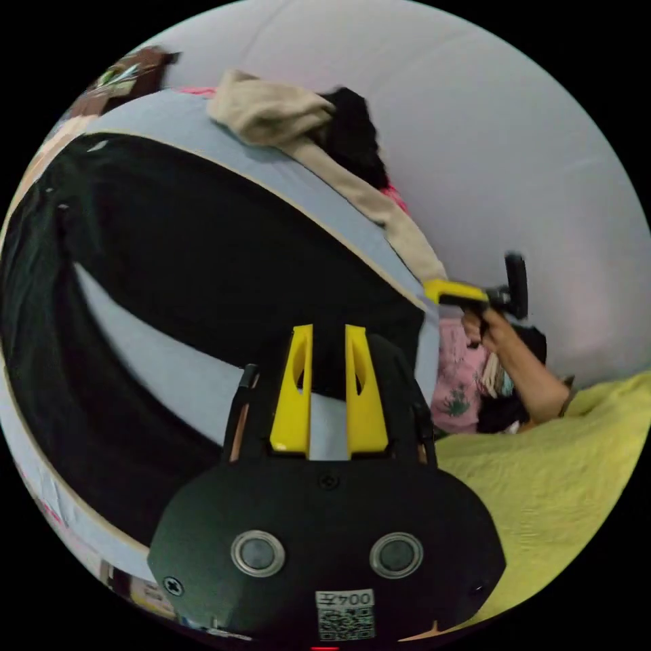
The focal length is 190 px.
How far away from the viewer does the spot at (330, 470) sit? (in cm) 4.8 centimeters
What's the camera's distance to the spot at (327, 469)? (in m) 0.048 meters
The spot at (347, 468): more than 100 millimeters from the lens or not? nope
